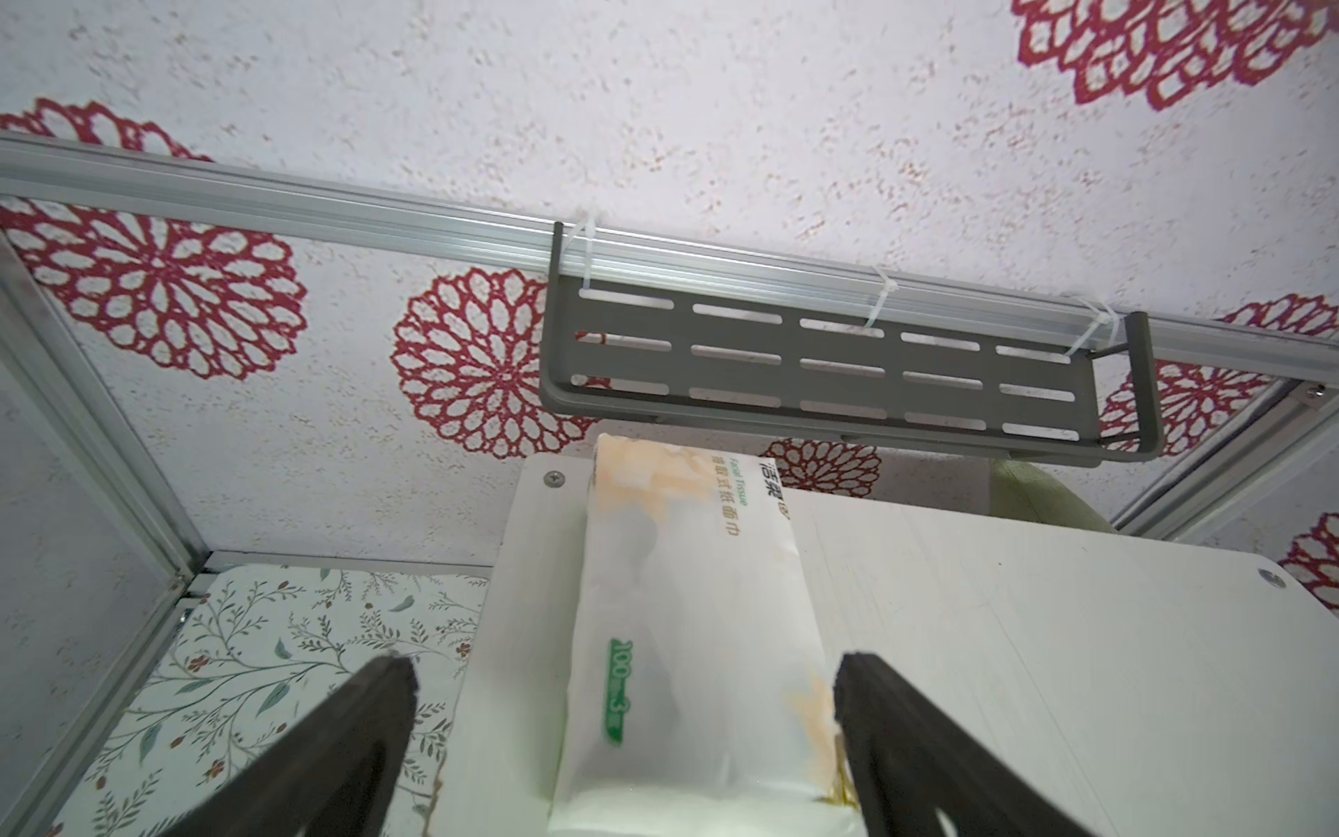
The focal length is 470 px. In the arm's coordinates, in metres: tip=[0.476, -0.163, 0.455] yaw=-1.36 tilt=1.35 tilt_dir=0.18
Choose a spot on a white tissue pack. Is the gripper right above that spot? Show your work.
White tissue pack: pixel (687, 615)
Where the gripper would land: (609, 754)
Error right in the picture ~ 0.022 m
Error up in the picture ~ 0.034 m
Picture right, in the arm's axes = (cos(yaw), sin(yaw)) = (cos(-1.36), sin(-1.36)) = (0.209, -0.978)
Picture up, in the arm's axes = (-sin(yaw), cos(yaw)) = (0.978, 0.209)
Move = error right * picture right + error up * picture up = 0.022 * (0.209, -0.978) + 0.034 * (0.978, 0.209) = (0.038, -0.014) m
Target = tip + move = (0.476, -0.163) + (0.038, -0.014) = (0.514, -0.177) m
Length of the move = sqrt(0.038**2 + (-0.014)**2) = 0.040 m
Lined up (within 0.02 m)? 0.040 >= 0.02, so no
